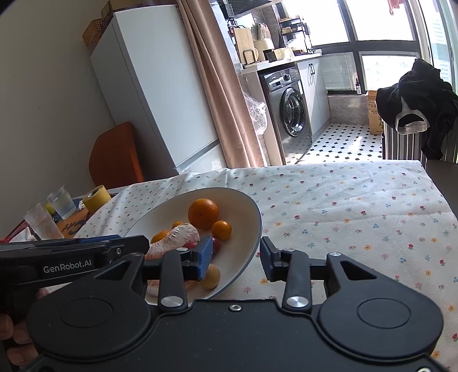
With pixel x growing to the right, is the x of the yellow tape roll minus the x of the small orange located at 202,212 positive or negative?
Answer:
Negative.
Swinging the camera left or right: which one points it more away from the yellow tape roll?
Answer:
Right.
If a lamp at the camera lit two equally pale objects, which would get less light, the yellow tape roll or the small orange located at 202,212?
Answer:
The yellow tape roll.
